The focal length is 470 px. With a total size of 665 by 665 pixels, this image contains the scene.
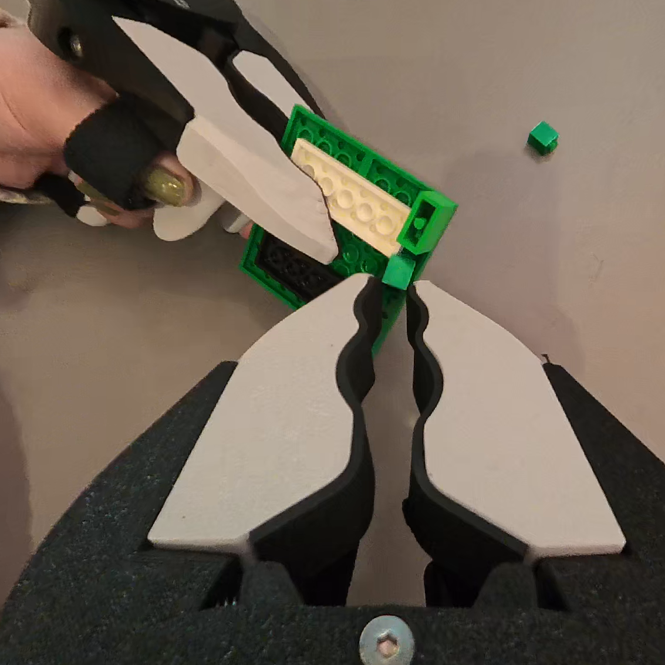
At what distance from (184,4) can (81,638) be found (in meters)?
0.185

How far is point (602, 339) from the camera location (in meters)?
0.177

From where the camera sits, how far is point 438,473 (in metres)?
0.071

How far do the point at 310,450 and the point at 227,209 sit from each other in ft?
0.474

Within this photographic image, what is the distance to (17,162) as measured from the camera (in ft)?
0.674

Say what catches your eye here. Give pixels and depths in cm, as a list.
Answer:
- white plate (354, 195): 14.7 cm
- green plate (360, 156): 14.7 cm
- small green brick (399, 270): 14.0 cm

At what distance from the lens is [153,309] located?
0.237 m

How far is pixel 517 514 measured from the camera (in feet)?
0.211

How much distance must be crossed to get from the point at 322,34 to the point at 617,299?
0.190 metres

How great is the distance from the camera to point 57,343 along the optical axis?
248 millimetres

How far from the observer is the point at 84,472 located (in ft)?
0.763

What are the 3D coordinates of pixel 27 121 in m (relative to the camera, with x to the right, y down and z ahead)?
(-0.100, -0.072, 0.174)

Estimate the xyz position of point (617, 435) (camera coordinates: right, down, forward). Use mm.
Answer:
(48, 17, 74)

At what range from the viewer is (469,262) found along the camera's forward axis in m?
0.197
